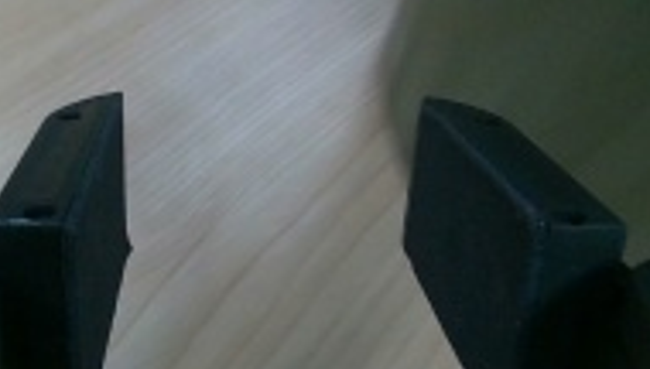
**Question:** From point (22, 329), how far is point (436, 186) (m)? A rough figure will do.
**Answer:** Roughly 0.06 metres in a straight line.

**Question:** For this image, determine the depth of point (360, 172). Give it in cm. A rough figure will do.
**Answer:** Close to 20 centimetres.

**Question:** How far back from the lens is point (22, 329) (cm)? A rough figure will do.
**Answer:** Around 7 centimetres.

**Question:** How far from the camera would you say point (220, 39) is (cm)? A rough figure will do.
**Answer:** The camera is 21 centimetres from point (220, 39).

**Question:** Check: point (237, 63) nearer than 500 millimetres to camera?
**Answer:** yes

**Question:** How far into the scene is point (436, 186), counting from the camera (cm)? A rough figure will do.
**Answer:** I'd estimate 10 centimetres.

